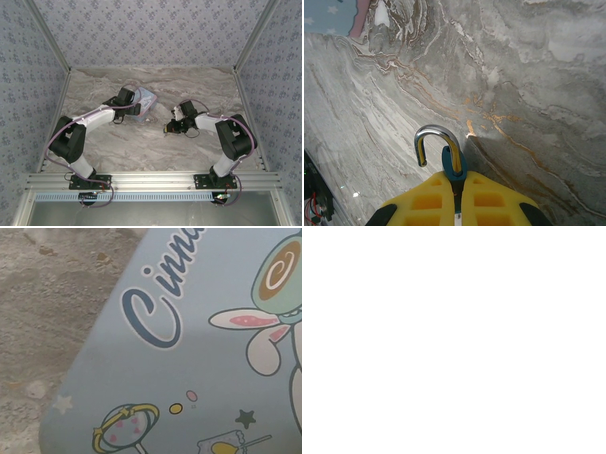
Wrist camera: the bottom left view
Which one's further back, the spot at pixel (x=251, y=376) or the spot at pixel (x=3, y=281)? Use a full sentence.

Of the spot at pixel (x=251, y=376) and the spot at pixel (x=3, y=281), the more distant from the viewpoint is the spot at pixel (x=3, y=281).

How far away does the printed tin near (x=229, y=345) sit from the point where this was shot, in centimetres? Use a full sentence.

In camera coordinates, the printed tin near (x=229, y=345) has a depth of 10.6 cm.

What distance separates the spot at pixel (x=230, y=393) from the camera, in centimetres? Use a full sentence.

Measured from the camera, the spot at pixel (x=230, y=393) is 10.4 cm away.

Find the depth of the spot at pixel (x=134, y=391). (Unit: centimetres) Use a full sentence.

Looking through the camera, the spot at pixel (x=134, y=391) is about 10.4 cm away.

